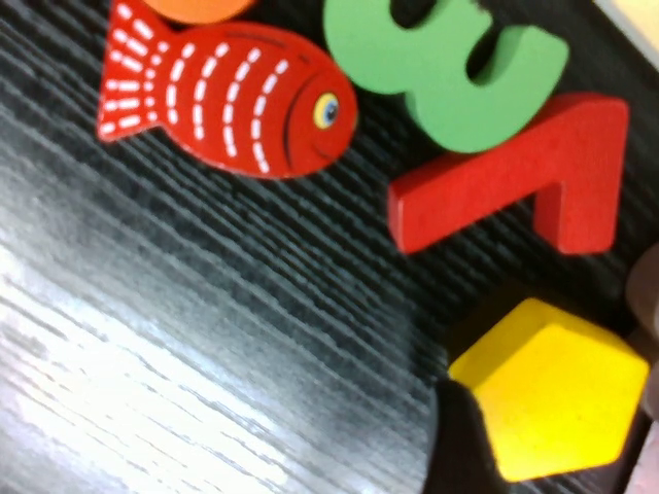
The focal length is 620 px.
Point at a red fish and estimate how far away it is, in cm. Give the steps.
Location: (227, 97)
Endpoints: (103, 69), (356, 121)
Size in the image = √((356 - 103)² + (121 - 69)²) = 258 px
Physical size ≈ 3.8 cm
Depth = focal length × physical size / size in the image = 620 × 3.8 / 258 = 9.1 cm
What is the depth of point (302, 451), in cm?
13.2
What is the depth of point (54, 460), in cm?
12.9
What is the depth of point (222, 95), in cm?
9.4
